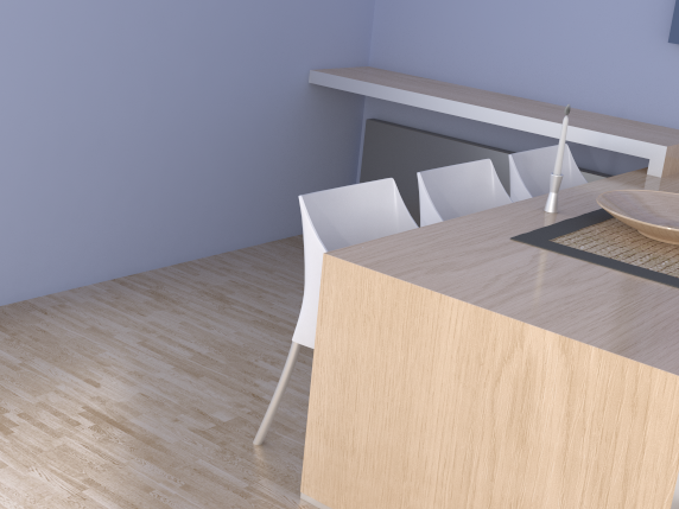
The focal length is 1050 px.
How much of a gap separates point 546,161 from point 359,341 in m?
1.71

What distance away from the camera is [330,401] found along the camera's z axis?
279 cm

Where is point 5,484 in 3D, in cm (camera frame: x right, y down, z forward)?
(-90, 62, 285)

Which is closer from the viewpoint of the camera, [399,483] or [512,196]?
[399,483]

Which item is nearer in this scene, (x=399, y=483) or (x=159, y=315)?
(x=399, y=483)

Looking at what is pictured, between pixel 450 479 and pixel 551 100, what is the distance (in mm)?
2654

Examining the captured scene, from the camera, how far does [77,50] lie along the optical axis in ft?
13.2

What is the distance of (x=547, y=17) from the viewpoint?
4748 mm

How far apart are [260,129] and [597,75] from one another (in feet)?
5.09

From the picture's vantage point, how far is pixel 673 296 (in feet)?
8.70

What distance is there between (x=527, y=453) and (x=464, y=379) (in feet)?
0.74

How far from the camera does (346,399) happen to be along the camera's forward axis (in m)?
2.75

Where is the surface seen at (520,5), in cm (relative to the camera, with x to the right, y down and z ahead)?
(83, -114, 482)

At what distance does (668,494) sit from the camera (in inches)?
86.9

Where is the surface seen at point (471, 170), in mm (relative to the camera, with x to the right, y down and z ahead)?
(464, -295, 3682)

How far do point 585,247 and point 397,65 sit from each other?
254 centimetres

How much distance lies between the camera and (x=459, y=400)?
251 centimetres

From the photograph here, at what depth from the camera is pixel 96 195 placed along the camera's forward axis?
428 centimetres

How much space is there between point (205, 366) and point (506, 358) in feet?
5.13

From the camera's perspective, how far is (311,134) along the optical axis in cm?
523

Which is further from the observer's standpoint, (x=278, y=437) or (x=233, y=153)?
(x=233, y=153)

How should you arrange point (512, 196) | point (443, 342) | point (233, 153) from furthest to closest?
1. point (233, 153)
2. point (512, 196)
3. point (443, 342)

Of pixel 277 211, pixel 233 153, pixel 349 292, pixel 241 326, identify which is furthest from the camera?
pixel 277 211
